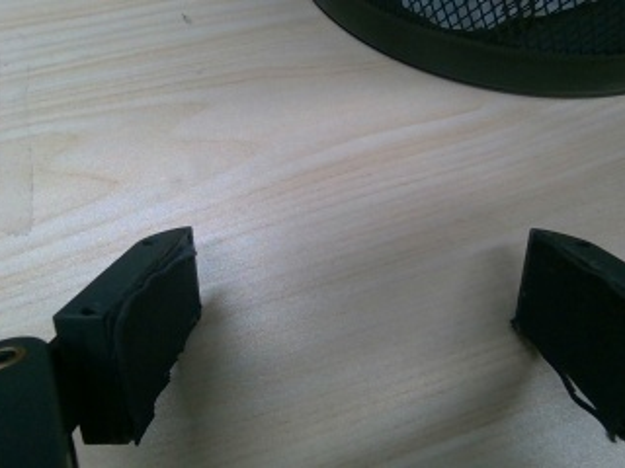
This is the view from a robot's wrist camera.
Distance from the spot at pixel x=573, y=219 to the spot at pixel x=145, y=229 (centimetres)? 13.0 cm
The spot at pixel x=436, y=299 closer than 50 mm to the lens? no
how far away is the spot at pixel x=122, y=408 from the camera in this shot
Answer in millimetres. 65 mm
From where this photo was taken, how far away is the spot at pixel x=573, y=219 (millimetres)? 128 mm
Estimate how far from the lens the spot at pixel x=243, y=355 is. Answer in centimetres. 11.1 cm
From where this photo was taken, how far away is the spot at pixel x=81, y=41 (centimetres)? 16.8 cm
